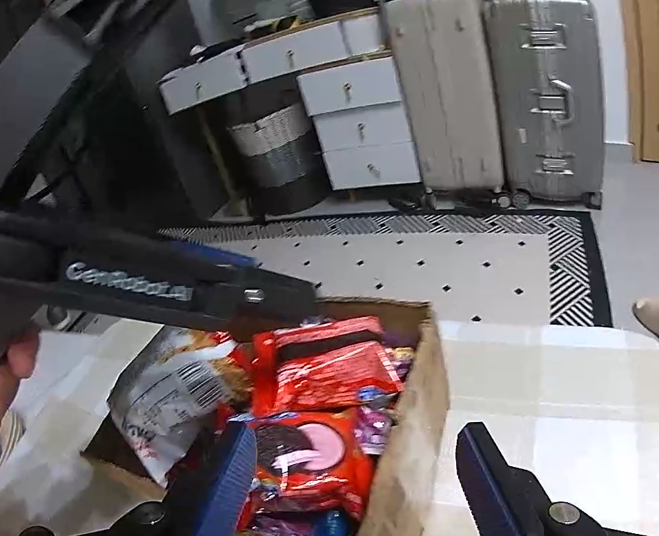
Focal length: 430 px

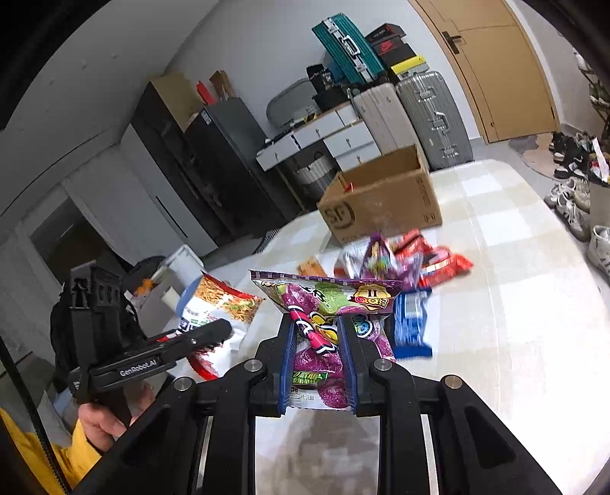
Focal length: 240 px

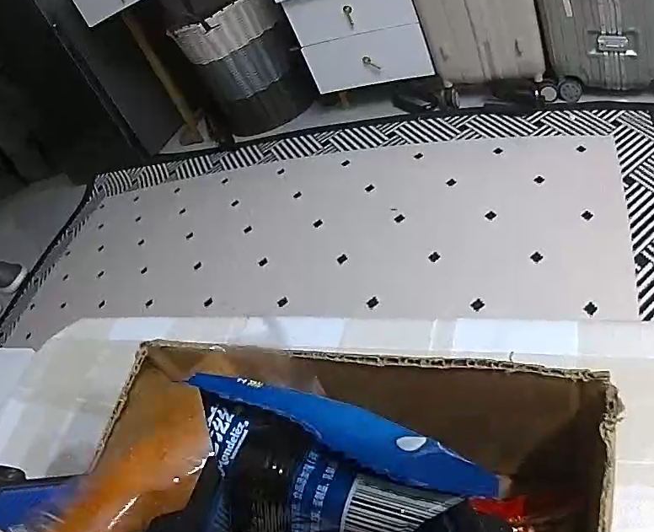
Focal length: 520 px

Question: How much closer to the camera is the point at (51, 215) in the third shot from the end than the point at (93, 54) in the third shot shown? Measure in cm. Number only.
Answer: 161.0

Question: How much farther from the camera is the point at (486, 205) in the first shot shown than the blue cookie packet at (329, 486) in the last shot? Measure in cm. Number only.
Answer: 146.8

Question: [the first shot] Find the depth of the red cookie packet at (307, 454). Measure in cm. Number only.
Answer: 17.4

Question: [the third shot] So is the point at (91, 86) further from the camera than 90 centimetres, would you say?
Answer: Yes.

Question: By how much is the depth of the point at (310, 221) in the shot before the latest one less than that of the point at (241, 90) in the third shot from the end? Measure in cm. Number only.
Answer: 101.4

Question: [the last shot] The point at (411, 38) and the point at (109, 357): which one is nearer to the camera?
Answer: point at (109, 357)

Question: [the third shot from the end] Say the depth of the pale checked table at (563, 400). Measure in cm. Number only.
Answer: 27.9

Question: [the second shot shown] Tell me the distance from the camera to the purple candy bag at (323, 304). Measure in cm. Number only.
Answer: 13.2

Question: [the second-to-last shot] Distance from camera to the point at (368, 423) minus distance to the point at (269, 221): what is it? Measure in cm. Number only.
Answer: -233.6

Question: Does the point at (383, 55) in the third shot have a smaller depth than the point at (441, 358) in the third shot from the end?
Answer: No.

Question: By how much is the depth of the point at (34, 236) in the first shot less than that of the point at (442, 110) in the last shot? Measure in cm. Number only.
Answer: 143.8

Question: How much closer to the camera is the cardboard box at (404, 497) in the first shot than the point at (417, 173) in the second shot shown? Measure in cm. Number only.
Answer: 13.3

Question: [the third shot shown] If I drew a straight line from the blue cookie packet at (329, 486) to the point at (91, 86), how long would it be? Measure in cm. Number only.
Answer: 202.7

